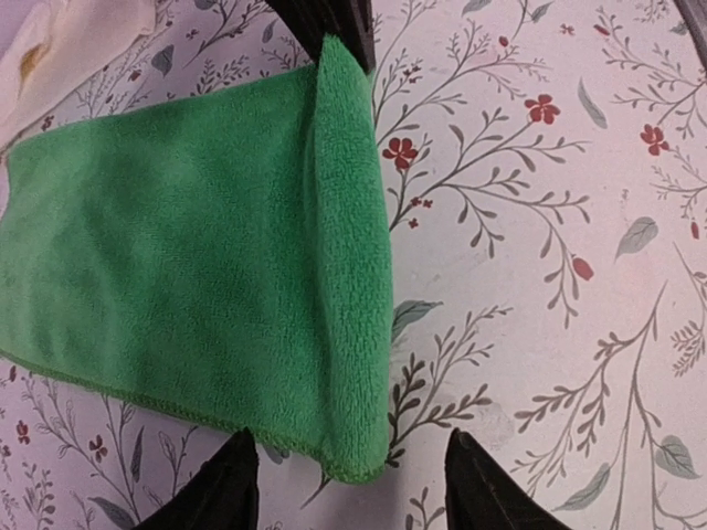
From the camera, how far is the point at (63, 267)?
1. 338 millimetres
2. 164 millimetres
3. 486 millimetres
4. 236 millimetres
2. 164 millimetres
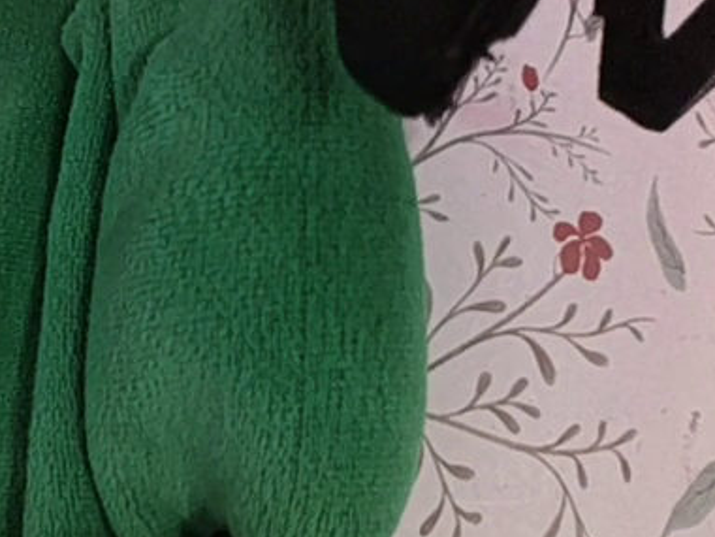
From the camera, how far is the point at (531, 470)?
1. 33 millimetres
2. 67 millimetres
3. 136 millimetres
3. 136 millimetres
